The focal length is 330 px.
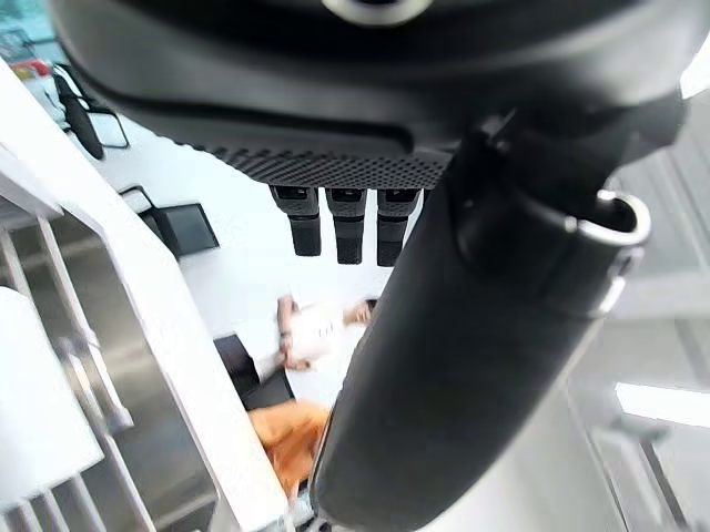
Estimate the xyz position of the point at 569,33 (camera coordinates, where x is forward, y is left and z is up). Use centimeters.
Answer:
(3.6, -2.2, 2.7)

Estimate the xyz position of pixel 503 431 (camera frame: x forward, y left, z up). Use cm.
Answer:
(6.4, -2.5, -2.9)

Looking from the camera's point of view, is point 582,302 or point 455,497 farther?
point 455,497

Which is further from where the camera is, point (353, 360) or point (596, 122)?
point (353, 360)

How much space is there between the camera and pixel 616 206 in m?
0.049

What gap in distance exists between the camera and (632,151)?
0.046 m

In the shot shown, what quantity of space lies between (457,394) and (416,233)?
0.100 ft

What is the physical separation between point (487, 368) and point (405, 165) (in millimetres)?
43

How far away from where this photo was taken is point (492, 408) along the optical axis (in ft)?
0.201

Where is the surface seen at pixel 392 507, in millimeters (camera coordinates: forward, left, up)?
(84, -5, -58)

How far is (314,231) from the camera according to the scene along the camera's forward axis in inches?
6.11

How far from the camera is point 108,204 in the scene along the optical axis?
0.506 meters

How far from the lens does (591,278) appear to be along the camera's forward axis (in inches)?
1.88

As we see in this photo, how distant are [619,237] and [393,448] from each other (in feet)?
0.192

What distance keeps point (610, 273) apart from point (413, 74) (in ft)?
0.126

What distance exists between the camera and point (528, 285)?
0.161 feet

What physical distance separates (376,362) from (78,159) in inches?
22.31

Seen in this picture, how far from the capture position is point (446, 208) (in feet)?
0.169

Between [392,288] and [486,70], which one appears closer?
[486,70]

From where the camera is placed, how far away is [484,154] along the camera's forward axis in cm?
4.7

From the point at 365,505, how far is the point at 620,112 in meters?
0.101
